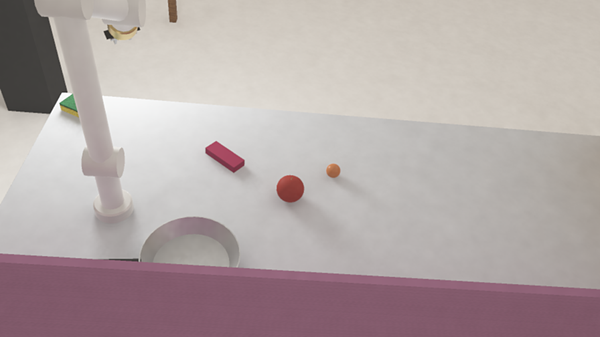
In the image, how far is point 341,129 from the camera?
5.653 feet

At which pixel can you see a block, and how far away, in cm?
(224, 156), 154.2 cm

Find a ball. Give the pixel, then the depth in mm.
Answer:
(333,170), 1526 mm

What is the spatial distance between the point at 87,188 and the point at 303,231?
1.983ft

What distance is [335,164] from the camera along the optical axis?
1540 millimetres

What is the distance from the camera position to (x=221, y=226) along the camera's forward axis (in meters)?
1.332

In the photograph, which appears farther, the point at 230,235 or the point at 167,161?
the point at 167,161

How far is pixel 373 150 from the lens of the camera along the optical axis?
166.5 cm

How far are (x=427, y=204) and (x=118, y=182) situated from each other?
0.851 metres

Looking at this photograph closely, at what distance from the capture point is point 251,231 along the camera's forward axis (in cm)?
138.3

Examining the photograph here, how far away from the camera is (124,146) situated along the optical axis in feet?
5.136

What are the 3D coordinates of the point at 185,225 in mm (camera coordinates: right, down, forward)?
(-293, 147, 1342)

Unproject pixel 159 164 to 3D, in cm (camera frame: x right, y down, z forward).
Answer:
(-40.9, -1.1, 152.4)

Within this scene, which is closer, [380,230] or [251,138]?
[380,230]

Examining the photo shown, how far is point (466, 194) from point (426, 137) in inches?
10.44

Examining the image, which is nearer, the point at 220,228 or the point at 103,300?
the point at 103,300

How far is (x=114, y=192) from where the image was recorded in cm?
130.9

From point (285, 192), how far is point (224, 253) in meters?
0.236

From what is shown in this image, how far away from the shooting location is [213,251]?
51.96 inches
